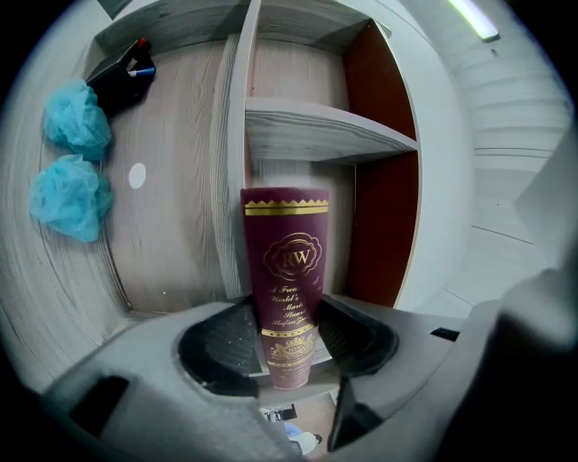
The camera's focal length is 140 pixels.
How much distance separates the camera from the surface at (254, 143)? around 14.0 centimetres
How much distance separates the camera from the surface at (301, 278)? around 7.1 centimetres
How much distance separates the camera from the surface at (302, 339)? around 8.5 centimetres
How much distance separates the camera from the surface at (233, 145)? around 8.0 centimetres
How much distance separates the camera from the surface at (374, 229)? around 21.4 centimetres
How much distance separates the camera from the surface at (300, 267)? around 6.9 centimetres
